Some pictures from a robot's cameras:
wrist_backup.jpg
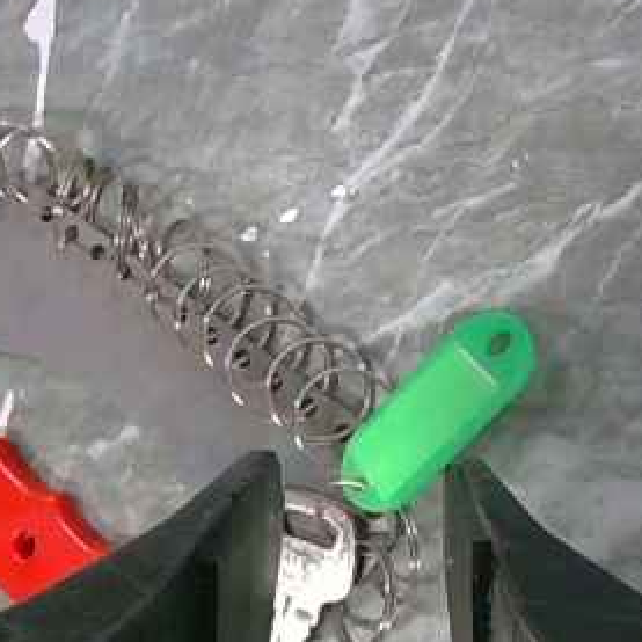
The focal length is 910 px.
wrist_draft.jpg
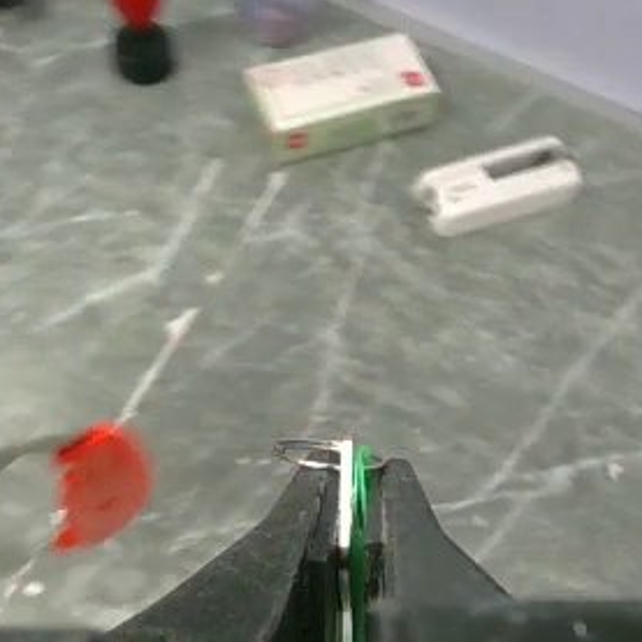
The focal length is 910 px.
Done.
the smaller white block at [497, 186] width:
4.3cm.
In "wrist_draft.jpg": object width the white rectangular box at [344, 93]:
6.4cm.
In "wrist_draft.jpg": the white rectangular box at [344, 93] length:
11.5cm.
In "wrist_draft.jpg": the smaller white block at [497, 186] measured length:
10.4cm.
